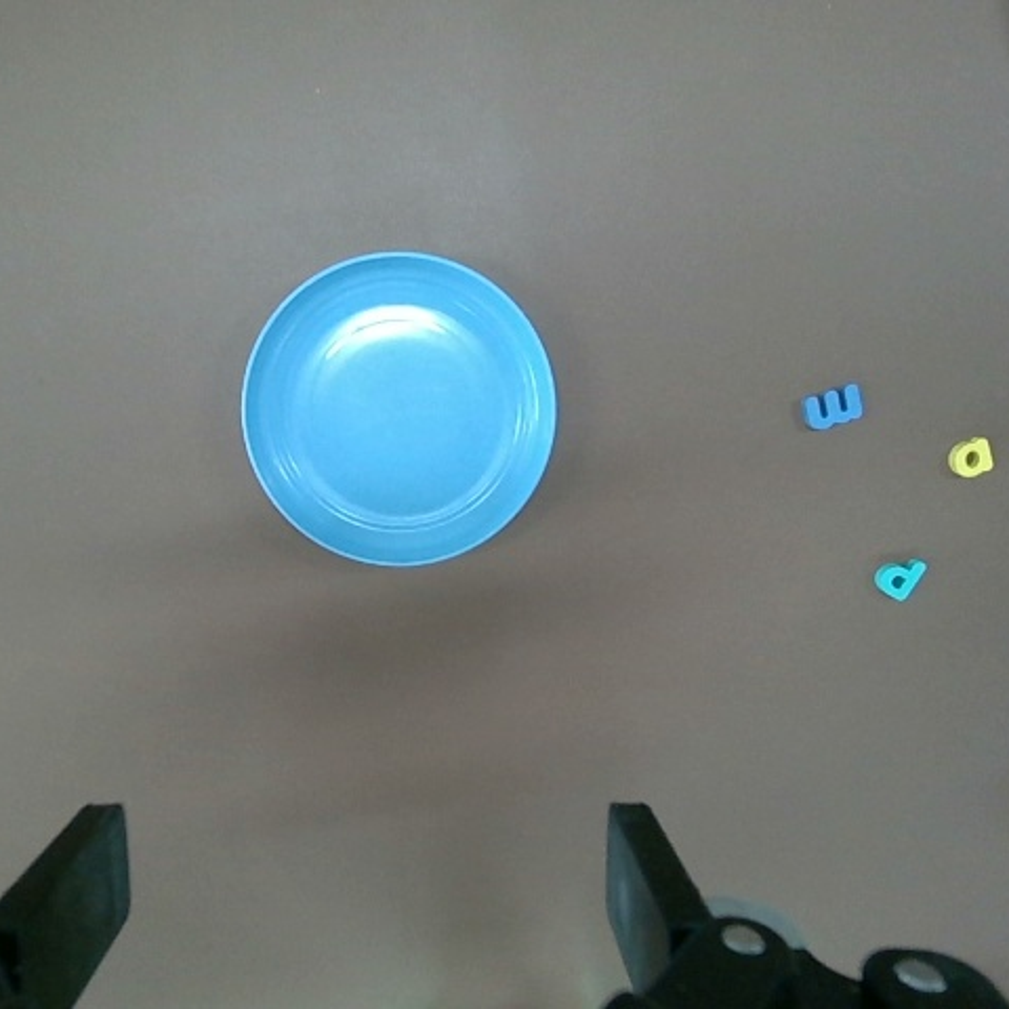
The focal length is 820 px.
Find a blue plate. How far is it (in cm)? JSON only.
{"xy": [398, 394], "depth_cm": 52.9}
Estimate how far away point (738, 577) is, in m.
0.571
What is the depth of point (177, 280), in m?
0.515
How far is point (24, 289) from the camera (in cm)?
51.2
